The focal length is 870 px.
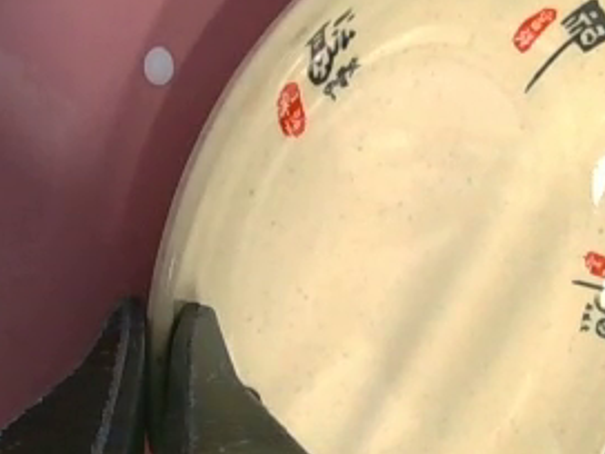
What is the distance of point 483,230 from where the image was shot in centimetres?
21.4

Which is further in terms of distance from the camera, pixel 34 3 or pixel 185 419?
pixel 34 3

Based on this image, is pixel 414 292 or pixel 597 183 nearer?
pixel 414 292

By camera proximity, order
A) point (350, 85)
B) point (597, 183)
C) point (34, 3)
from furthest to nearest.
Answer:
point (597, 183), point (350, 85), point (34, 3)

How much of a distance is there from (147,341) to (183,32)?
58 millimetres

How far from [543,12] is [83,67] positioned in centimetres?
10.6

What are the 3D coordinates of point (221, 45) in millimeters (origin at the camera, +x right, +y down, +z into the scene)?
(-15, -33, 157)

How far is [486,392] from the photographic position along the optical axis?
0.729ft

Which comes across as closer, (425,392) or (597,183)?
(425,392)

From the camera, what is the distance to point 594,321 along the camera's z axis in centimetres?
23.6

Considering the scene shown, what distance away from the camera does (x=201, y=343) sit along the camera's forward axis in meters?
0.12

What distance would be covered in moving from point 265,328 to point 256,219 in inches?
0.87

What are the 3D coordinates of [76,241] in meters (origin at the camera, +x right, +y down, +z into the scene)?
(-0.038, 0.002, 0.143)

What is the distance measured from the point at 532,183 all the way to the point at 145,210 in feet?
0.36

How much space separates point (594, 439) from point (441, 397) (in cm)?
4.8

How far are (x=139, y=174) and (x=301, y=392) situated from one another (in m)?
0.06

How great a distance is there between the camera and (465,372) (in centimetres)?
21.8

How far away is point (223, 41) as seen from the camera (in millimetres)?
157

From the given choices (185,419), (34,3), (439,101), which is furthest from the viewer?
(439,101)

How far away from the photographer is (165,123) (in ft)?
0.50

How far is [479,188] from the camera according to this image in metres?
0.21

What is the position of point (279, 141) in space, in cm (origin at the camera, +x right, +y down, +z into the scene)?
(-0.5, -1.6, 16.1)

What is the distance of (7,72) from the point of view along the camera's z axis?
129mm
